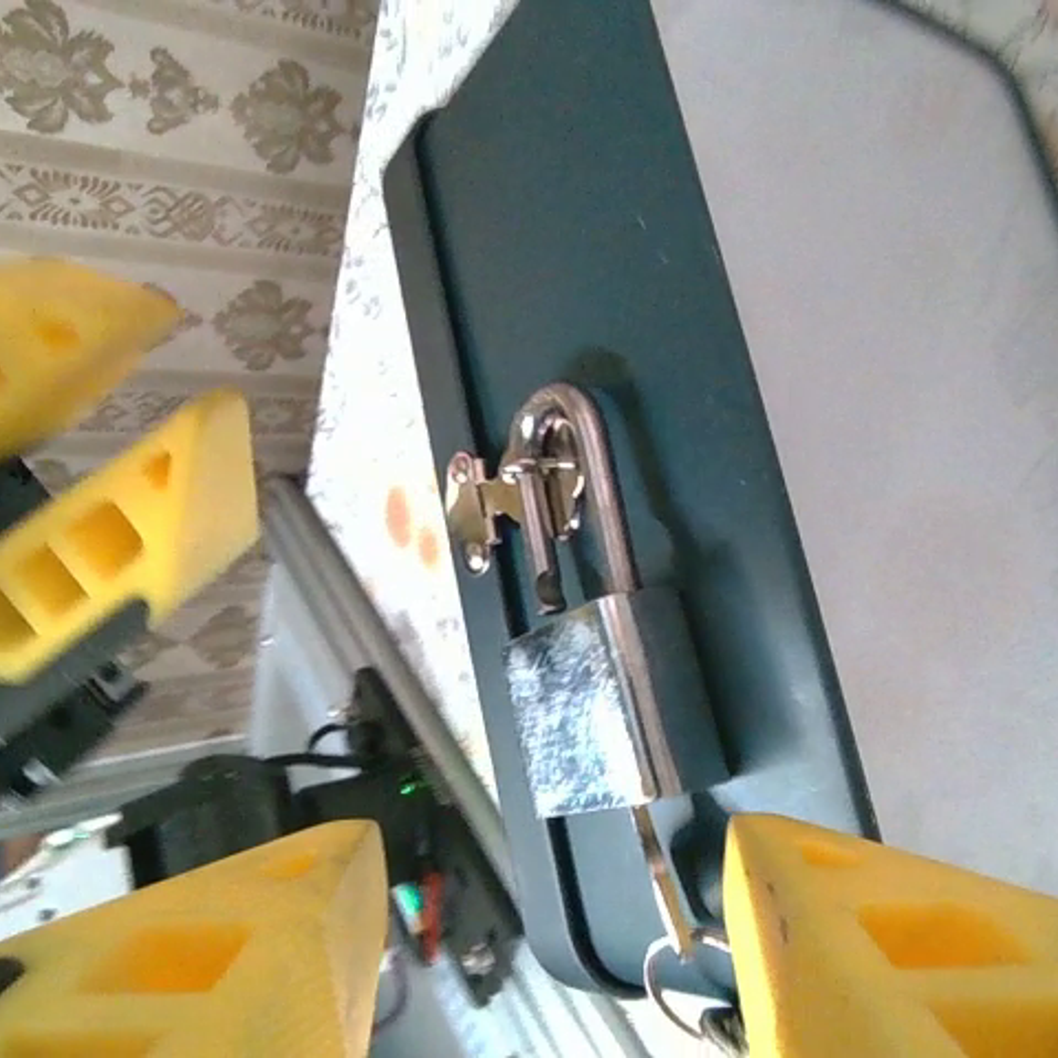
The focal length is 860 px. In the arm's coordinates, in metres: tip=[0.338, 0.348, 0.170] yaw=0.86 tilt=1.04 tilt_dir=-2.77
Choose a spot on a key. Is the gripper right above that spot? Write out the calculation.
Key: at (682, 944)
Going straight down, the gripper lands at: (751, 800)
Offset right in the picture ~ -0.010 m
Offset up in the picture ~ -0.022 m
Picture right, in the arm's axes = (cos(yaw), sin(yaw)) = (cos(0.86), sin(0.86)) = (0.652, 0.758)
Picture up, in the arm's axes = (-sin(yaw), cos(yaw)) = (-0.758, 0.652)
Move = offset right * picture right + offset up * picture up = -0.010 * (0.652, 0.758) + (-0.022) * (-0.758, 0.652) = (0.010, -0.022) m
New position = tip + move = (0.338, 0.348) + (0.010, -0.022) = (0.348, 0.326) m
Length of the move = sqrt(0.010**2 + (-0.022)**2) = 0.024 m
Lined up (within 0.02 m)? 0.024 >= 0.02, so no
